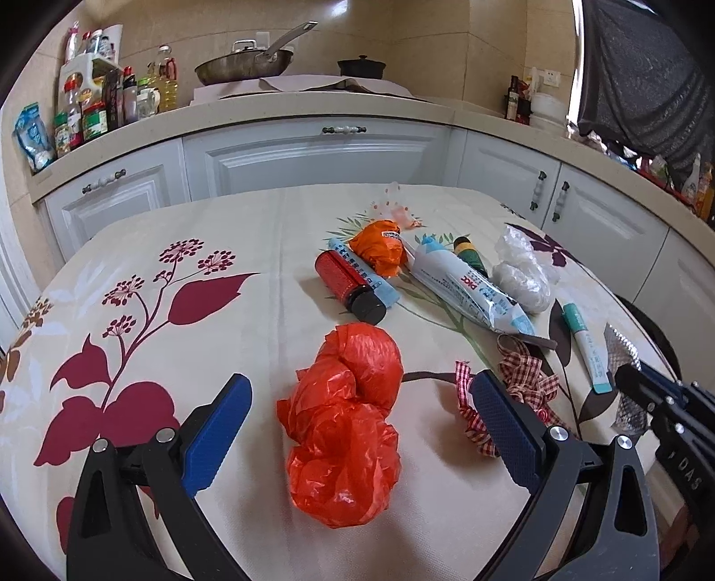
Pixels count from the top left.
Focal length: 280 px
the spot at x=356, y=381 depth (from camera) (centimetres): 11
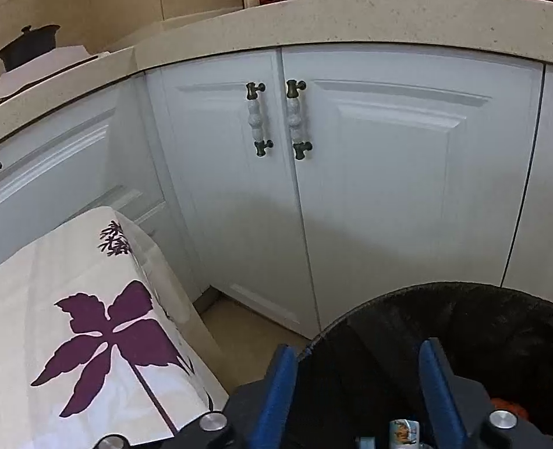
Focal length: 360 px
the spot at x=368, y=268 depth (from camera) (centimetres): 56
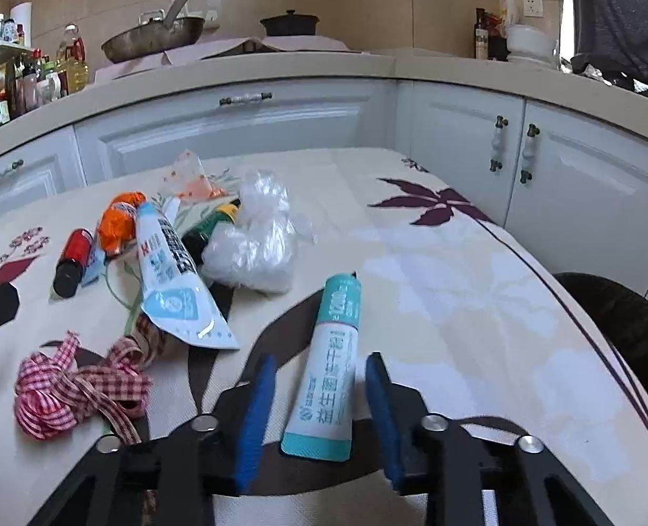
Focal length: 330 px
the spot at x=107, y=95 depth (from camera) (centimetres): 50
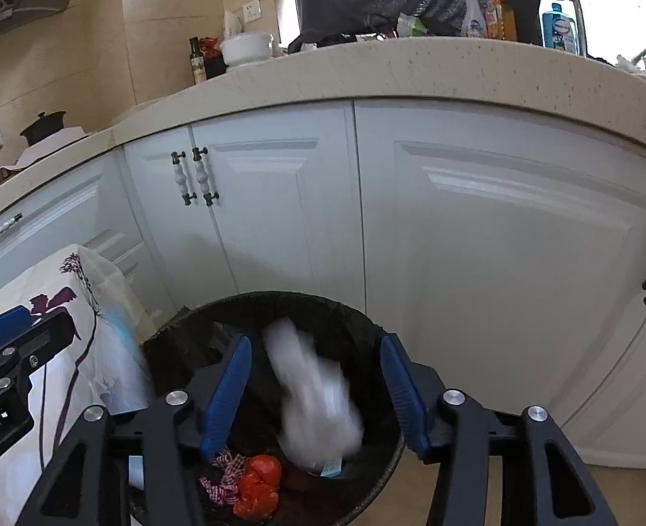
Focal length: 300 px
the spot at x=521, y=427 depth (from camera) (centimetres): 6
